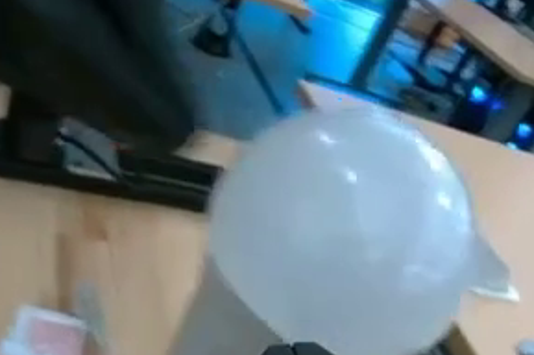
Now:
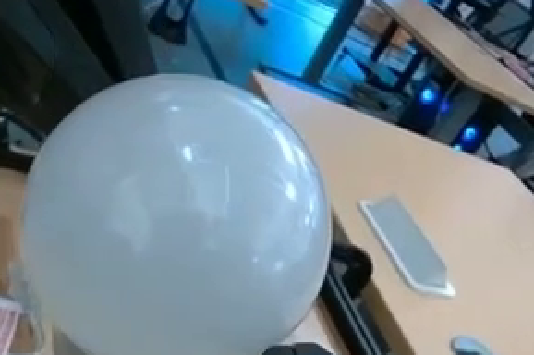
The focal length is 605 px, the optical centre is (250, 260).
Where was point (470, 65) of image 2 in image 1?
[522, 61]
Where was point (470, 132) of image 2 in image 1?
[524, 129]
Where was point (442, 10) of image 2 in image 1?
[490, 6]
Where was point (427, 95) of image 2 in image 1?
[478, 94]
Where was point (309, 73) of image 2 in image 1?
[355, 78]
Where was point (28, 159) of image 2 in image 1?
[91, 181]
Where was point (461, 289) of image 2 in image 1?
[524, 293]
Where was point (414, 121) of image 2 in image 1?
[465, 121]
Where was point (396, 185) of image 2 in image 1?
hidden
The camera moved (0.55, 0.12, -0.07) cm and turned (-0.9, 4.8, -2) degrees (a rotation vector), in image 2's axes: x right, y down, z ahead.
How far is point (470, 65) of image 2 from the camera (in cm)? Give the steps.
In image 1: (522, 61)
Lens distortion: small
With the camera's turn undone = (522, 61) rotated by (0.9, -4.8, 2) degrees = (471, 66)
Shift in x = 471 − 470 = 1 px, too small to triangulate
Estimated depth ≈ 267.8 cm
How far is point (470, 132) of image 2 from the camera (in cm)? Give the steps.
In image 1: (524, 129)
Lens distortion: small
With the camera's turn undone = (524, 129) rotated by (0.9, -4.8, 2) degrees = (470, 132)
Shift in x = 470 − 470 = 0 px, too small to triangulate
Estimated depth ≈ 328.1 cm
